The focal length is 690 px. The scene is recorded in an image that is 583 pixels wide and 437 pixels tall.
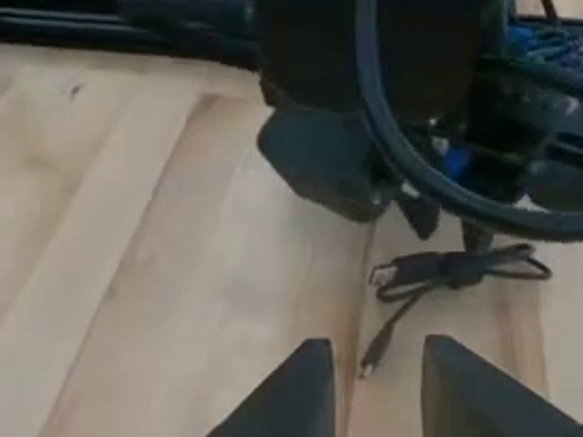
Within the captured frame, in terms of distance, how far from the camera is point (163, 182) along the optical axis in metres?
0.44

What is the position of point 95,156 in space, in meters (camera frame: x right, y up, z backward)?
(-0.128, 0.040, -0.459)

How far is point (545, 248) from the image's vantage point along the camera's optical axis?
0.39 metres

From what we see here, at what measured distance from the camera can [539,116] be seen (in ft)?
0.82

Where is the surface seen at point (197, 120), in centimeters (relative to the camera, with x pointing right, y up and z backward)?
(-6.4, 6.7, -48.5)

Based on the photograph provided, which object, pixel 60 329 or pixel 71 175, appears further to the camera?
pixel 71 175

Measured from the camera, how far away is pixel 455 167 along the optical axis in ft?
0.87

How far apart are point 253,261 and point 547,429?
0.32 meters

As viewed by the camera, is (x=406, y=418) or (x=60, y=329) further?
(x=60, y=329)

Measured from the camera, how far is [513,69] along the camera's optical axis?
0.834 ft

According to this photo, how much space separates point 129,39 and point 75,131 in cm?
10.4

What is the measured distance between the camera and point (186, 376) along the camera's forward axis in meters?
0.34

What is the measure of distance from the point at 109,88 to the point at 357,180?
328 mm

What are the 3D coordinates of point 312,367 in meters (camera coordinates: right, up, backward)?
(0.003, -0.020, -0.089)

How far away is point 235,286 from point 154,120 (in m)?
0.17

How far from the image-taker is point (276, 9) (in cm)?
17.9

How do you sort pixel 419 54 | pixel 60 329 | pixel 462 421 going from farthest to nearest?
pixel 60 329 > pixel 419 54 > pixel 462 421

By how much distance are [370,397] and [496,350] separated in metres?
0.07

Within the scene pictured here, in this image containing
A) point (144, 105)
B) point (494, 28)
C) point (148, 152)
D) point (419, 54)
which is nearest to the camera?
point (419, 54)

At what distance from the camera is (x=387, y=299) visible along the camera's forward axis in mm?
365

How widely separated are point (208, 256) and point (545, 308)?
0.611 feet

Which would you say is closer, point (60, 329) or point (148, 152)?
point (60, 329)

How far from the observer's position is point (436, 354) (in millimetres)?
98
